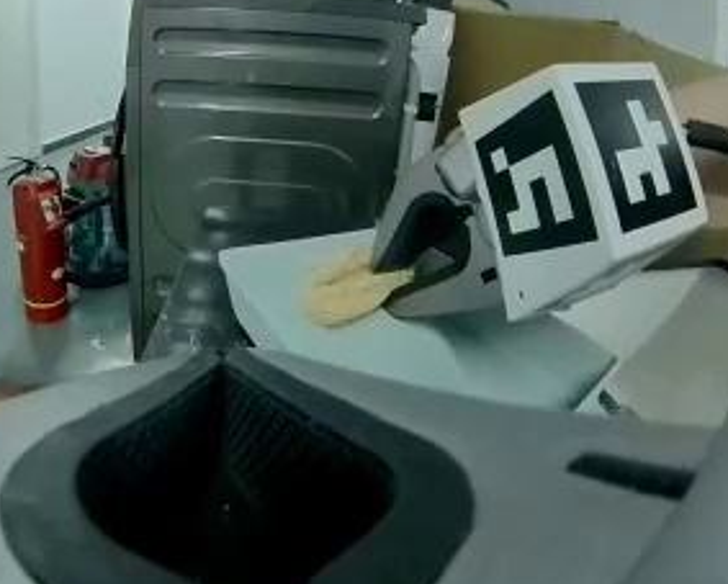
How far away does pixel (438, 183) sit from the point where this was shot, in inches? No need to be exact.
9
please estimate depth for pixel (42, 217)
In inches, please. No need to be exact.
28
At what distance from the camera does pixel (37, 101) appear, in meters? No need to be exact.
1.79
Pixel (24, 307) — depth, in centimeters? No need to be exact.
87
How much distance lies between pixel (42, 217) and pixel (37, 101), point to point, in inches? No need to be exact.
83
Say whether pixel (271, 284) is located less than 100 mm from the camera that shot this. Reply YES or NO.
NO.
